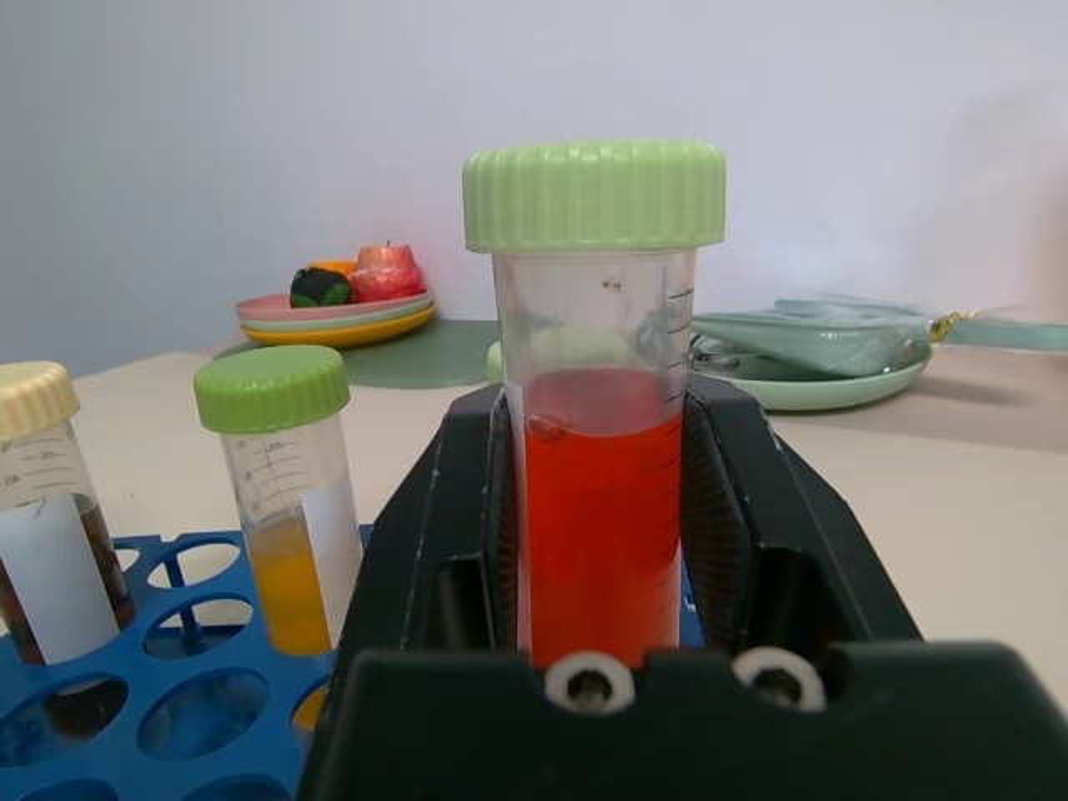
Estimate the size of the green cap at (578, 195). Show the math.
True span: about 2.9 cm
Edge pixels: (464, 199), (724, 192)
Apparent span = sqrt((724 - 464)^2 + (199 - 192)^2) = 260 px
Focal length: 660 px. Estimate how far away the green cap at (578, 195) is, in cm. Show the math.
Distance from the camera = focal length * true span / apparent span = 660 * 2.9 / 260 = 7.4 cm
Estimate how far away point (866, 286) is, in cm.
54.1
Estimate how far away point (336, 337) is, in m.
0.634
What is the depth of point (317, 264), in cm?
75.4
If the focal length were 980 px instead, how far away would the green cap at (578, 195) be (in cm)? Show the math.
Distance from the camera = focal length * true span / apparent span = 980 * 2.9 / 260 = 10.9 cm
